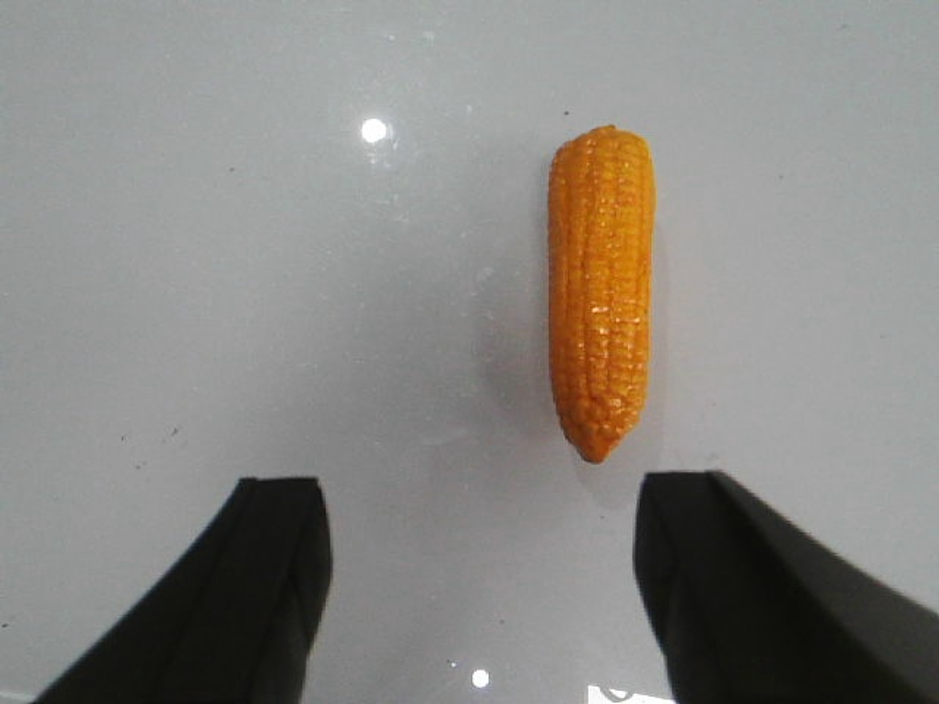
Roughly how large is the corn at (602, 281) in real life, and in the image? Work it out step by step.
Actual size ≈ 13.3 cm
Edge pixels: (602, 128), (602, 459)
Size in pixels = 459 - 128 = 331 px
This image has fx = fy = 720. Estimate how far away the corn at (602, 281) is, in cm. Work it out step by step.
Depth = focal length * actual size / size in pixels = 720 * 13.3 / 331 = 28.9 cm
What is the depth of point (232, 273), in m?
0.337
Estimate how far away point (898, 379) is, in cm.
30.1
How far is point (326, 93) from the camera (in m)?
0.357
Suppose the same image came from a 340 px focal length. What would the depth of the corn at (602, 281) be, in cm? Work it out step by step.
Depth = focal length * actual size / size in pixels = 340 * 13.3 / 331 = 13.7 cm
